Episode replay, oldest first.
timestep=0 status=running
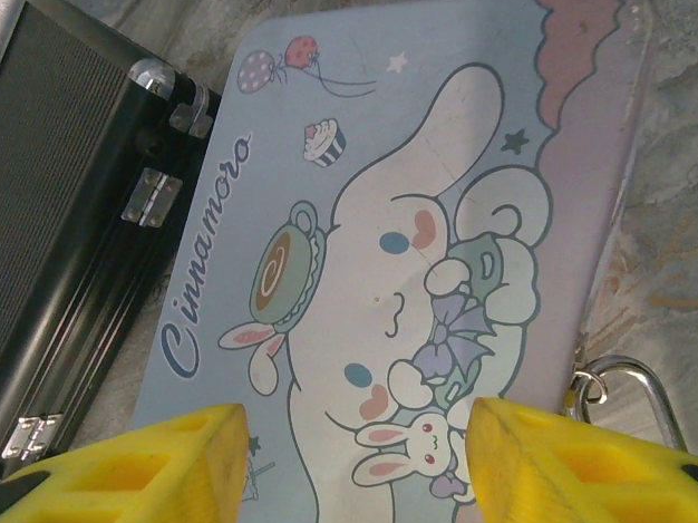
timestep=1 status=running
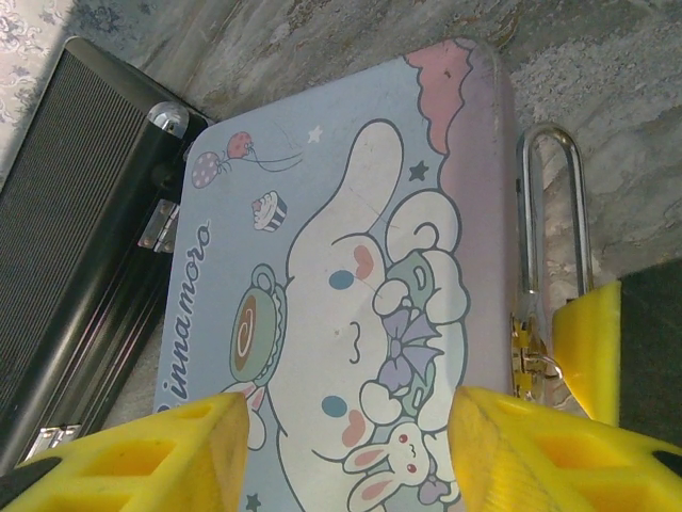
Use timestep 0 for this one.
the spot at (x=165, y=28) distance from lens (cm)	32.7
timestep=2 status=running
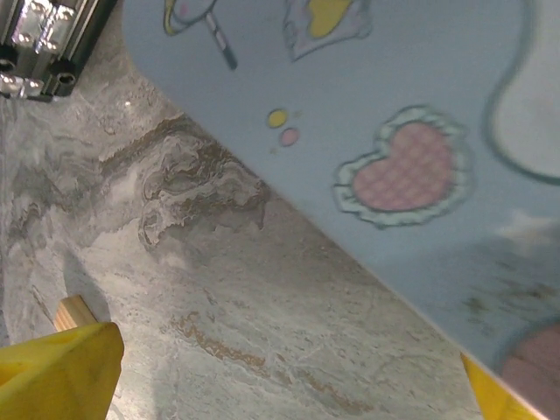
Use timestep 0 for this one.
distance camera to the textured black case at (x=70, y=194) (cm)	22.1
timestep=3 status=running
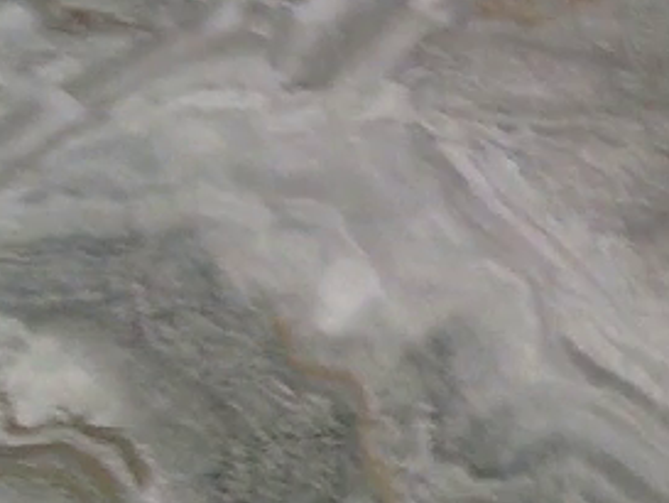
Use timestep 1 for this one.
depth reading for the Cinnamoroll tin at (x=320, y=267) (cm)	13.0
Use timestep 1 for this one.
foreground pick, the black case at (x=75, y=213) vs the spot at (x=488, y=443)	spot at (x=488, y=443)
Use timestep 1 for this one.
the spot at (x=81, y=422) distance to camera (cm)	29.5
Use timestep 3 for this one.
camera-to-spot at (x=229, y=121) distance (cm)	20.0
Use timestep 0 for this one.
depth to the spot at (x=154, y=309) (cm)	27.6
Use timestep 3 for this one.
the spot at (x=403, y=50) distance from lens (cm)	20.2
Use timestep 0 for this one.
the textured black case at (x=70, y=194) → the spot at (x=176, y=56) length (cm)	14.8
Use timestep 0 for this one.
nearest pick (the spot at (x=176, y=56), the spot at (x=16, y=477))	spot at (x=16, y=477)
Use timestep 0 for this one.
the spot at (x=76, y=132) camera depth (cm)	22.9
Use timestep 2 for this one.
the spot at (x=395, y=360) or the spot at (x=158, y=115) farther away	spot at (x=158, y=115)
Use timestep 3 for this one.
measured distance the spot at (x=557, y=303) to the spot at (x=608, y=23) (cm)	6.7
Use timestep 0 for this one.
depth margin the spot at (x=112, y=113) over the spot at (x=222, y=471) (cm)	13.8
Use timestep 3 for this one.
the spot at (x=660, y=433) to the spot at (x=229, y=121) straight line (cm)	10.4
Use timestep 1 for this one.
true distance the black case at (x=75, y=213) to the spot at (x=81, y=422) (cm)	15.1
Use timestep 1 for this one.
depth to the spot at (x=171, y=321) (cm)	16.6
